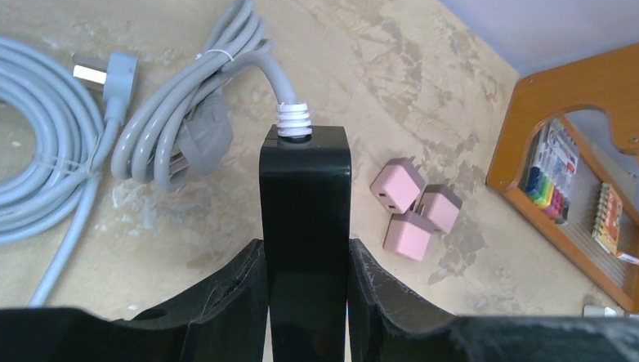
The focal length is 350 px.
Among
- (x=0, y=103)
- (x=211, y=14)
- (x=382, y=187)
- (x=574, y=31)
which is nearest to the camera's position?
(x=0, y=103)

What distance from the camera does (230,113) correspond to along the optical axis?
29.5 centimetres

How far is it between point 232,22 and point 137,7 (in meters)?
0.089

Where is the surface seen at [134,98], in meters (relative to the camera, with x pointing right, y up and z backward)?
(-0.135, 0.060, -0.260)

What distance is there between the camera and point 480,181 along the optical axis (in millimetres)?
462

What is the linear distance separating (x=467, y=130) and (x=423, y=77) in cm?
9.7

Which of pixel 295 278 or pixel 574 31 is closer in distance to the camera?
pixel 295 278

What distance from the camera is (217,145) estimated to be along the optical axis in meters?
0.233

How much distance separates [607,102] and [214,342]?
1.598 feet

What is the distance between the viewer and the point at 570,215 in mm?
550

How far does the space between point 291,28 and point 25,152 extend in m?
0.227

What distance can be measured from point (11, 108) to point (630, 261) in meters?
0.920

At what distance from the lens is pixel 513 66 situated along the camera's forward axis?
1.674 feet

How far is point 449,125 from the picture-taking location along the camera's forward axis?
0.435m

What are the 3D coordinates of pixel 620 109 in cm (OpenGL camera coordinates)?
(32.9, 7.8, -37.3)

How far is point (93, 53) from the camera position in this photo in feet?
0.813

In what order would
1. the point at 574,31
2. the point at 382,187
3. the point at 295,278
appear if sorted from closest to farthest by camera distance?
the point at 295,278
the point at 382,187
the point at 574,31

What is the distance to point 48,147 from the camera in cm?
20.2

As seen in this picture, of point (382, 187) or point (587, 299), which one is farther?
point (587, 299)

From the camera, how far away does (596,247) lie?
59.0 centimetres

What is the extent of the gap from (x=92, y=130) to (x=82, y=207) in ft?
0.155

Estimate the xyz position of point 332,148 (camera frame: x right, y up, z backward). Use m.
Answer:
(0.004, 0.011, -0.118)

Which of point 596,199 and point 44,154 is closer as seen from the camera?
point 44,154
